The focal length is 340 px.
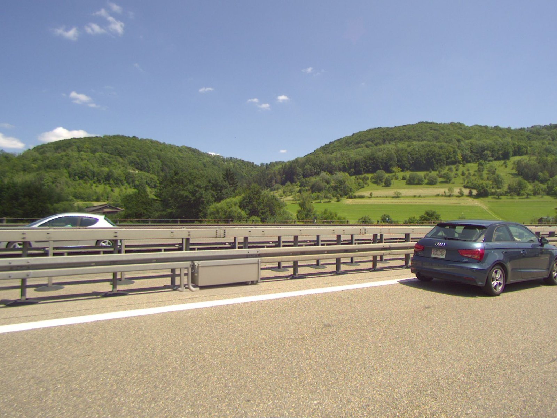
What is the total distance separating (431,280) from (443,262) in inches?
49.1

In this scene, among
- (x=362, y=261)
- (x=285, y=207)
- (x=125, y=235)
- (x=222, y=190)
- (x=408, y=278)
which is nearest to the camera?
(x=125, y=235)

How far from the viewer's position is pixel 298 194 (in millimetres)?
76764

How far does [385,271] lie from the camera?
8.72 meters

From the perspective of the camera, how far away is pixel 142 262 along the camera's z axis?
614cm

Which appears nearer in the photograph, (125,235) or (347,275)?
(125,235)

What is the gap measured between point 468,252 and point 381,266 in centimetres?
364

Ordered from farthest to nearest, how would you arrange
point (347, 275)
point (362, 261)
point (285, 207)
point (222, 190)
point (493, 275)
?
point (222, 190) → point (285, 207) → point (362, 261) → point (347, 275) → point (493, 275)

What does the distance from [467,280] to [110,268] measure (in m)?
6.32

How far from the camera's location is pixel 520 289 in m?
6.84

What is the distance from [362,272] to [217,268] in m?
3.78

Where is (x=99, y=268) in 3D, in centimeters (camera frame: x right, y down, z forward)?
(-302, 96, 576)

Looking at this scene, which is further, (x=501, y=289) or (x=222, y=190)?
(x=222, y=190)

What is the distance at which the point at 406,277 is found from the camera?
7.56 metres

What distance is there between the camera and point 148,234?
639 centimetres

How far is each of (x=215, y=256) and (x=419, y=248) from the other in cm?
412

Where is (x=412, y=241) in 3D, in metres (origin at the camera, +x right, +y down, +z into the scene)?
(2.65, 0.62, 6.82)

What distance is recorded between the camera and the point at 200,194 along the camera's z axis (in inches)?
2963

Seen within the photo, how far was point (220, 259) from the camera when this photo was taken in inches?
270

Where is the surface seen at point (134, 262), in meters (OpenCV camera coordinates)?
(-2.57, 0.92, 6.08)

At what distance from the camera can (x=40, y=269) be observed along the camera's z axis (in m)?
5.34

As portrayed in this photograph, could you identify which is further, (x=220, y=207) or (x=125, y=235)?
(x=220, y=207)

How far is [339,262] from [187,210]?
2738 inches
